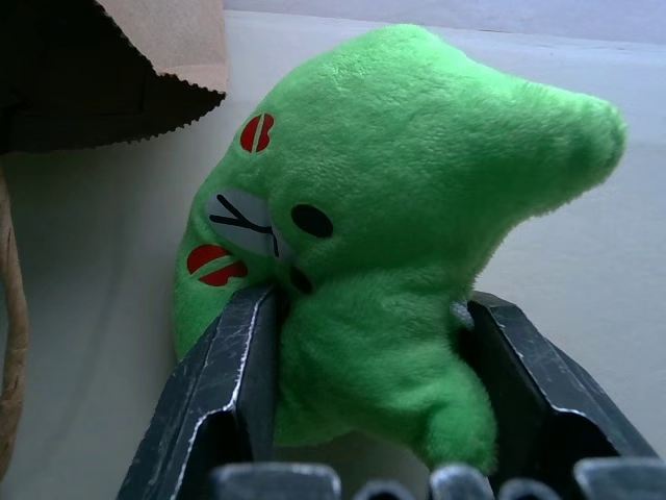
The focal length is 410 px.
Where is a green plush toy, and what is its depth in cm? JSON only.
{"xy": [386, 208], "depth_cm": 7.2}
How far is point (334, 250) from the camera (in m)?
0.077
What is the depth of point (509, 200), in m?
0.070
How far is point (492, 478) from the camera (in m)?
0.068
